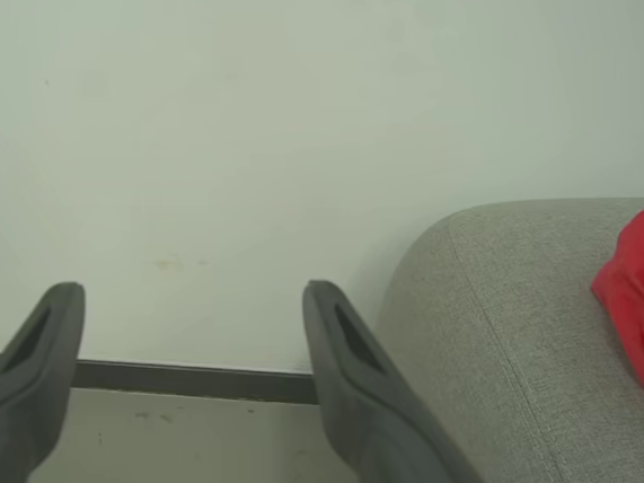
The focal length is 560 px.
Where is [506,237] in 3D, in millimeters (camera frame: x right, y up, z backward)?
(145, 2, -471)

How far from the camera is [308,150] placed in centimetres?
58.1

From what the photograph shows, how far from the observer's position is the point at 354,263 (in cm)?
64.5

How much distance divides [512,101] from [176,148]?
1.060ft

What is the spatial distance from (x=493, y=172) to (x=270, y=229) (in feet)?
0.753

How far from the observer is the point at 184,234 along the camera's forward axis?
62.6cm

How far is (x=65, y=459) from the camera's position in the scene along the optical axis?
24.74 inches

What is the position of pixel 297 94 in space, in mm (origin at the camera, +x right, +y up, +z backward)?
(-22, 141, -555)

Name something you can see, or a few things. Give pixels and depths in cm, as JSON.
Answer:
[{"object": "seat", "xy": [540, 444], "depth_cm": 30.4}]

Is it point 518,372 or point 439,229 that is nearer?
point 518,372

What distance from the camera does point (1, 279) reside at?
0.654m

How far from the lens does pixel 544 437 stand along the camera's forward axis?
1.006ft

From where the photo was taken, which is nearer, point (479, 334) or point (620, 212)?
point (479, 334)

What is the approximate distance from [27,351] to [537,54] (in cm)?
54.2

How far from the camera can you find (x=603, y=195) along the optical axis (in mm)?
603

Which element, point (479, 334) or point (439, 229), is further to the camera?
point (439, 229)

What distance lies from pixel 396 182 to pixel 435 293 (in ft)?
0.565

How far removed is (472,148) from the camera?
0.580 metres
